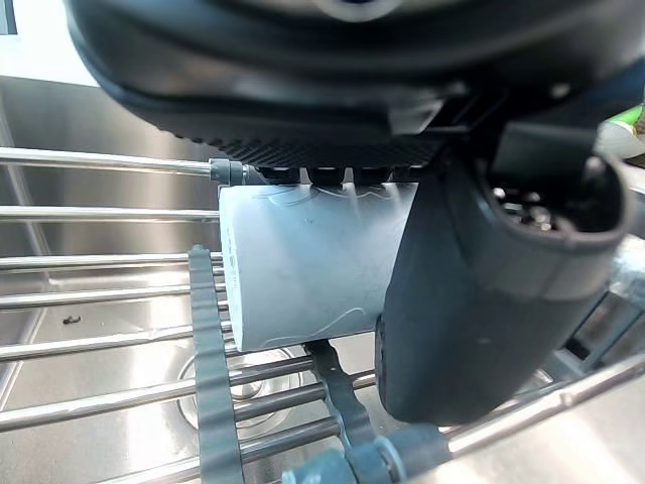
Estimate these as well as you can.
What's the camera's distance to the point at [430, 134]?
Seen from the camera, the point at [430, 134] lies at a depth of 2.1 inches.
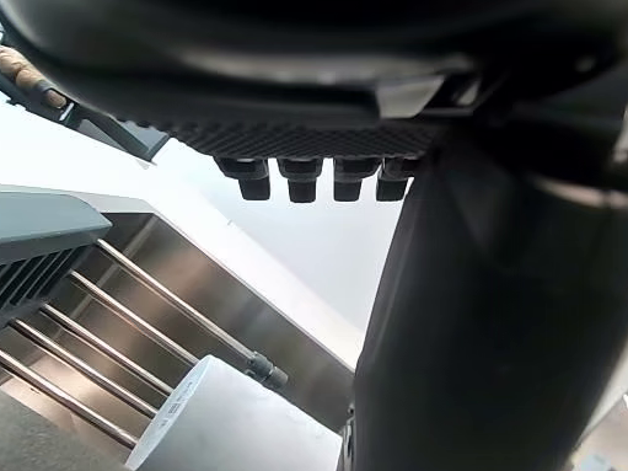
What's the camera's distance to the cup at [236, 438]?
Seen from the camera, the cup at [236, 438] lies at a depth of 6.7 inches.
